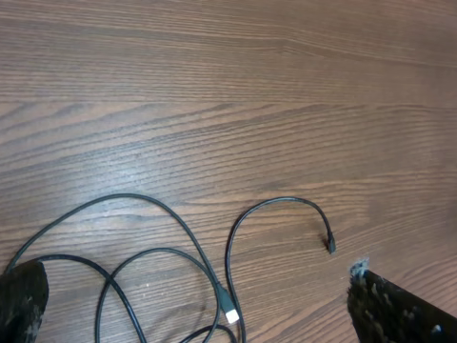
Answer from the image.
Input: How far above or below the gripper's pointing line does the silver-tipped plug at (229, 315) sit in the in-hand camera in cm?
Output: 24.1 centimetres down
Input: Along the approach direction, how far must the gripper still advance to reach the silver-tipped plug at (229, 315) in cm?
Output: about 18.2 centimetres
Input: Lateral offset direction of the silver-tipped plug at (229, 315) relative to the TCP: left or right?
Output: right
